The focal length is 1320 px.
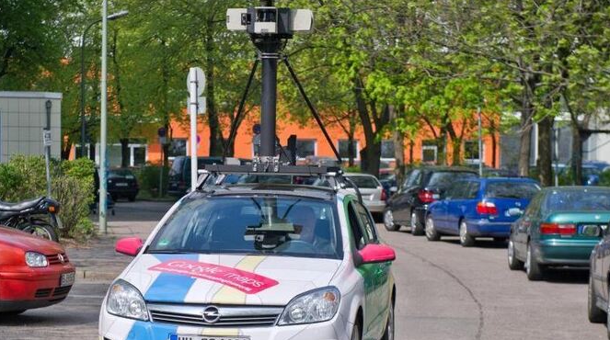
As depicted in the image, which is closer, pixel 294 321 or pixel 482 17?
pixel 294 321

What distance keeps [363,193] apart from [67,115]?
28.7 metres

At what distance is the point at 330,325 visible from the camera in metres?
8.23

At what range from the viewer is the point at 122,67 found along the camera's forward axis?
208 ft

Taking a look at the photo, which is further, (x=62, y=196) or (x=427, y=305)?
(x=62, y=196)

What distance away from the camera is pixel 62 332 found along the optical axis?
1257 centimetres

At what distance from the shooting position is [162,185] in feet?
203

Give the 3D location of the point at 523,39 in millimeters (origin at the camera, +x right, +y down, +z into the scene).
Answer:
(4776, -2839, 28739)

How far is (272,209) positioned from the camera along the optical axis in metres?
9.65

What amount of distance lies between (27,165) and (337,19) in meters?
11.6

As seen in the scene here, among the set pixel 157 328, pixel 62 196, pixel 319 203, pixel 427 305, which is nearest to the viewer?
pixel 157 328

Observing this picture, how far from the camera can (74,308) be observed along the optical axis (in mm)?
14872

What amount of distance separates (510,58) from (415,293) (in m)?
12.1

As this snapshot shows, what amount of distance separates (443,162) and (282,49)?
129ft

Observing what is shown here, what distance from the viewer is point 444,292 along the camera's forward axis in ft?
59.7

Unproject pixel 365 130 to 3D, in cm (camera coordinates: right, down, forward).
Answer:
(222, -147, 4825)

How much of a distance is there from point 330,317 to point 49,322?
5854 millimetres

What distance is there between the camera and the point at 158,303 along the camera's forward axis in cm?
819

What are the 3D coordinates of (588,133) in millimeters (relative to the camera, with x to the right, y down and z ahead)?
(8032, -1030, 37352)

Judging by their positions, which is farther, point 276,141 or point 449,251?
point 449,251

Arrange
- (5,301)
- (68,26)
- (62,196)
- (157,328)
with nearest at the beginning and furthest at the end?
(157,328) < (5,301) < (62,196) < (68,26)

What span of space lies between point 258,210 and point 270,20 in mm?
8549

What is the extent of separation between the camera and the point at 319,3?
36.3 metres
